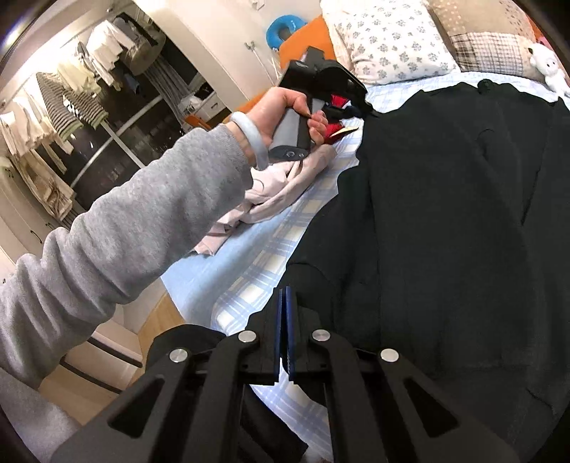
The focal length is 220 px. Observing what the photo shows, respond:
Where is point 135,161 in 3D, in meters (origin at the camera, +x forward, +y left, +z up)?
(2.074, 1.765, 0.880)

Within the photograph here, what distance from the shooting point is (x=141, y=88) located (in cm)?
182.1

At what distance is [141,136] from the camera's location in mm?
2072

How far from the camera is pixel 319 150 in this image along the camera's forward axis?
15.05 inches

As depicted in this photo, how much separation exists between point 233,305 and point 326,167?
296 millimetres

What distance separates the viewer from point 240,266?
34.8 cm

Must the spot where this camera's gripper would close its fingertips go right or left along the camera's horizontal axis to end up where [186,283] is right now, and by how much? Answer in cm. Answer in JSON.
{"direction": "left", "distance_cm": 20.2}

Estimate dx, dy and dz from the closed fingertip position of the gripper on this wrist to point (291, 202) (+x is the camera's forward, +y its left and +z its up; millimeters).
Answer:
(259, -13, 94)

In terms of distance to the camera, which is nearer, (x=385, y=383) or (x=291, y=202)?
(x=385, y=383)

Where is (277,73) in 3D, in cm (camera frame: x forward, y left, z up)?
(122.3, 4.3, 112.4)

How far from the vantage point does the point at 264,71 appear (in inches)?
51.16

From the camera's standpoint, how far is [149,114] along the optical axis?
80.46 inches

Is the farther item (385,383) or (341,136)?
(341,136)

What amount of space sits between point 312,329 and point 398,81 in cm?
82.6

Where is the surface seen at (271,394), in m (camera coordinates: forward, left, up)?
(0.176, 0.012, -0.159)

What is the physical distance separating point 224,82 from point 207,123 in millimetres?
705

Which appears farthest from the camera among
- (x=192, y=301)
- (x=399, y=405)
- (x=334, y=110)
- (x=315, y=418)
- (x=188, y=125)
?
(x=188, y=125)

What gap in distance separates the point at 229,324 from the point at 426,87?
2.376 ft

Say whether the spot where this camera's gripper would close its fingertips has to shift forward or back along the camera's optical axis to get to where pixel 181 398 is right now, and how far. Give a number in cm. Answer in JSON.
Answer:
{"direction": "back", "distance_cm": 8.3}

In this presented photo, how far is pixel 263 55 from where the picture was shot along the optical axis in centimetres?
123.9

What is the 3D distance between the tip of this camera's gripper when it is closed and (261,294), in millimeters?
158

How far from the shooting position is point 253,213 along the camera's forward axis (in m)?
0.39

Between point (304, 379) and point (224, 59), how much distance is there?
168.3 cm

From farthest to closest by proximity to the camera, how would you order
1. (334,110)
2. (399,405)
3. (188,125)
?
1. (188,125)
2. (334,110)
3. (399,405)

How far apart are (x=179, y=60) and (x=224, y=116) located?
1465 mm

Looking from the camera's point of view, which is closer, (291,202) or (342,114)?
(342,114)

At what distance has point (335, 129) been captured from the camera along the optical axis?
17.78 inches
